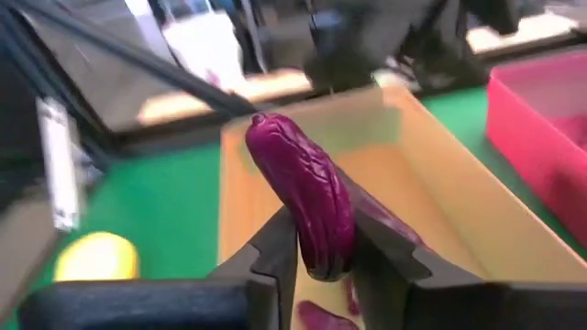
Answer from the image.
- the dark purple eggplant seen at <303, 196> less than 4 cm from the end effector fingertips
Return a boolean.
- True
